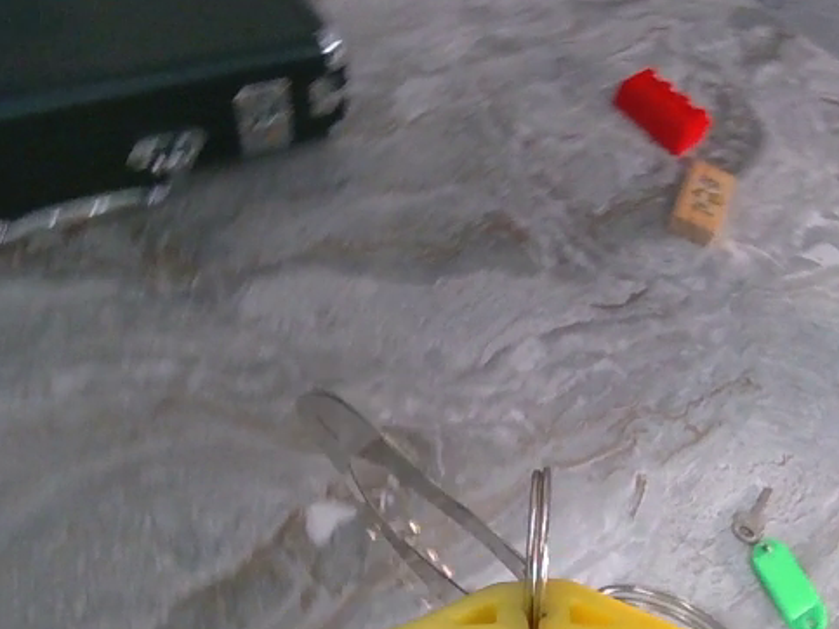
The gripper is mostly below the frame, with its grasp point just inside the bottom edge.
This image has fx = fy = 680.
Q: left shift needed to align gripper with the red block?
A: no
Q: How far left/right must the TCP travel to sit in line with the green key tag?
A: right: 12.5cm
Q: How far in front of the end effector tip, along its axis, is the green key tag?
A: 18.1cm
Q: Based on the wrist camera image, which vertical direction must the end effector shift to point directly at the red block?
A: up
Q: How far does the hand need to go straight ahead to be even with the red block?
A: 42.4cm
